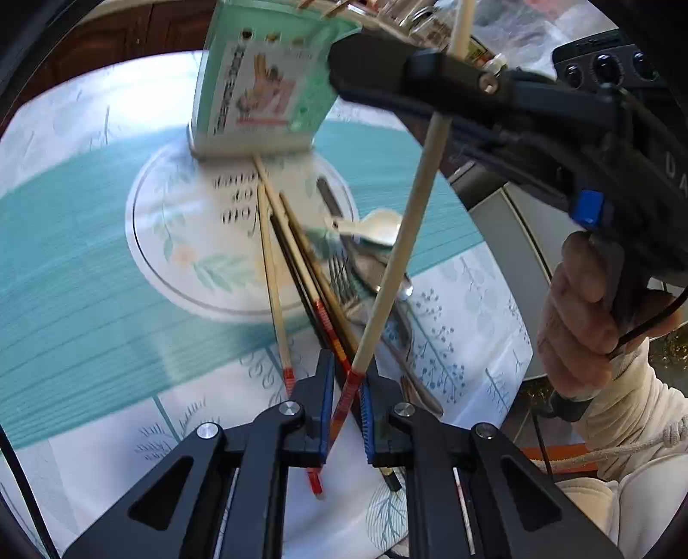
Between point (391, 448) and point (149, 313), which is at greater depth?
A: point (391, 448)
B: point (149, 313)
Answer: B
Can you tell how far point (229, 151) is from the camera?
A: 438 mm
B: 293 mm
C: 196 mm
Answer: C
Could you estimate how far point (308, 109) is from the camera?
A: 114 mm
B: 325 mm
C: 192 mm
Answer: C
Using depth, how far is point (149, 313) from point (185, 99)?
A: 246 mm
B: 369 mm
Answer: A
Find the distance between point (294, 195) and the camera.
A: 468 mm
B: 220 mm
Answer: B
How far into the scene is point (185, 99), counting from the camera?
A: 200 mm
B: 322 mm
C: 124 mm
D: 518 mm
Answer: A
